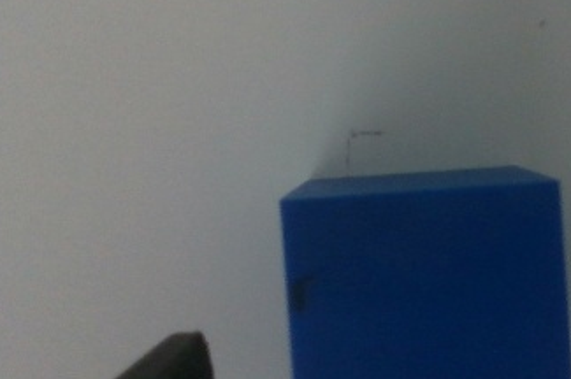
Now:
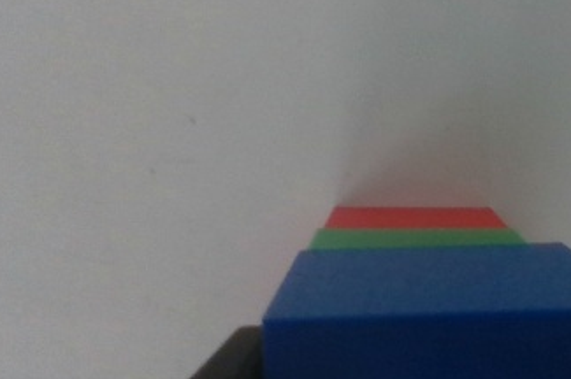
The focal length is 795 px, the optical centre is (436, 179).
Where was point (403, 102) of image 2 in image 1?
out of view
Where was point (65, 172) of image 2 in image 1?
out of view
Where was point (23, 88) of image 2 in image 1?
out of view
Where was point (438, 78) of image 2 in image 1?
out of view
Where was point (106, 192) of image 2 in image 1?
out of view
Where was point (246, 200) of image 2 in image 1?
out of view
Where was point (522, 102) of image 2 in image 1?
out of view
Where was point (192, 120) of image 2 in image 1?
out of view
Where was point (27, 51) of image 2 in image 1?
out of view
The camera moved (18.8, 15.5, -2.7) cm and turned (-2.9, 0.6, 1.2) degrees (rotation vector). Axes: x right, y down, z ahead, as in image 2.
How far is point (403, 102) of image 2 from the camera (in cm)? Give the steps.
Match in image 1: out of view, so can't triangulate
Estimated depth ≈ 24.7 cm
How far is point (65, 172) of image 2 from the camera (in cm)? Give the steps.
Match in image 1: out of view, so can't triangulate
Estimated depth ≈ 23.9 cm
